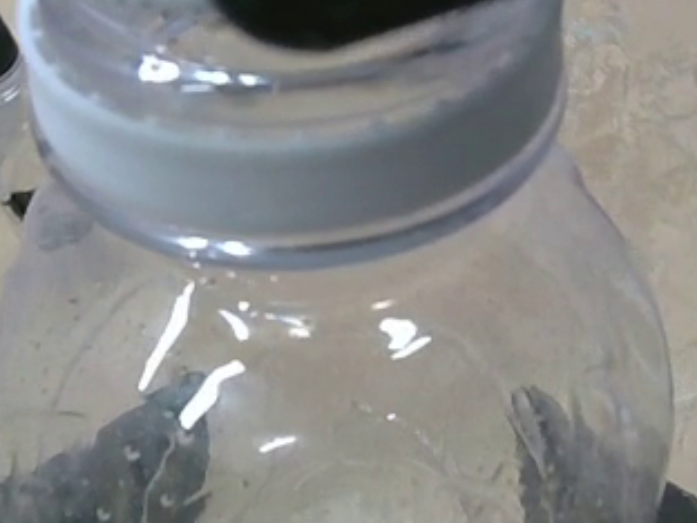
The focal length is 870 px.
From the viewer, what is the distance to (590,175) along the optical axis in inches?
18.49

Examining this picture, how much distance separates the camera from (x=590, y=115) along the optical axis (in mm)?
492

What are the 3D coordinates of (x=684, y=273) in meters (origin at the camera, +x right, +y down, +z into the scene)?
(0.172, 0.006, 0.434)

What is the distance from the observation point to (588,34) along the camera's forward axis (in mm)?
524

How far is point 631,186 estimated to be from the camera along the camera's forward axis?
1.522 feet

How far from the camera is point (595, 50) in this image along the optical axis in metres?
0.517

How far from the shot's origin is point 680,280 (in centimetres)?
43.3

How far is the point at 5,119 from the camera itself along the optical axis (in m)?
0.366

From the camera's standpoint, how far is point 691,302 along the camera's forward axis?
0.425 meters

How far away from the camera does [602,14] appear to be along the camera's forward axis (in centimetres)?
53.3
